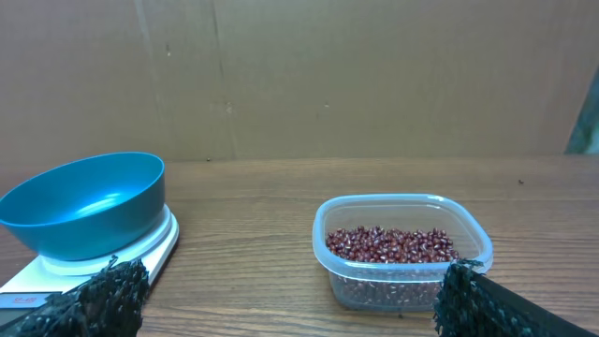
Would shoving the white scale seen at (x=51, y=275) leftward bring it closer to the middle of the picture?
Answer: No.
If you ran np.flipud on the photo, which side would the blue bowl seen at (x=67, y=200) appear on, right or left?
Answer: Left.
